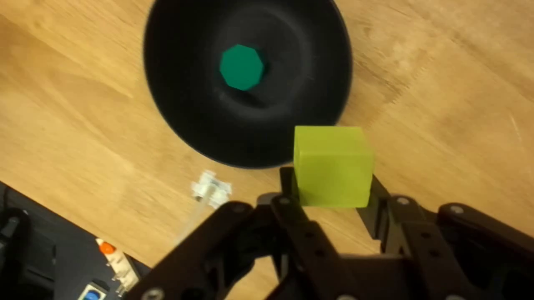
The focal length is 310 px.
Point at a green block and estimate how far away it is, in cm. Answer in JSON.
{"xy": [332, 159], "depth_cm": 13.8}
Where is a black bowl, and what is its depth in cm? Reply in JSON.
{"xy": [234, 123], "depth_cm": 31.6}
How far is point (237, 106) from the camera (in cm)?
32.1
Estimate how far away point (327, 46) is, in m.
0.269
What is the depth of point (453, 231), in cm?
11.5
